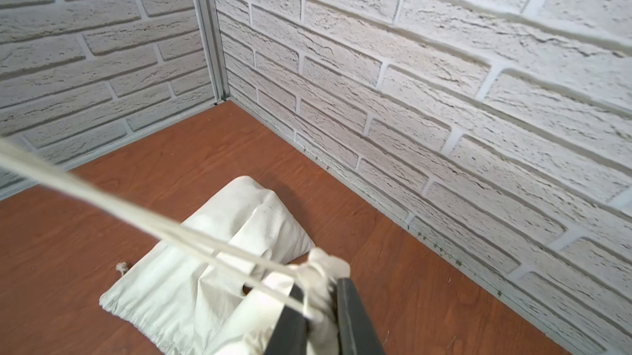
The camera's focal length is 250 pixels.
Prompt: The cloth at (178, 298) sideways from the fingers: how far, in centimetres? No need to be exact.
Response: left 19

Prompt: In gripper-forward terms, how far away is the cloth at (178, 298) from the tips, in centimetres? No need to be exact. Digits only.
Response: 14

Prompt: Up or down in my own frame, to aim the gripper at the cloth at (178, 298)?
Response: down

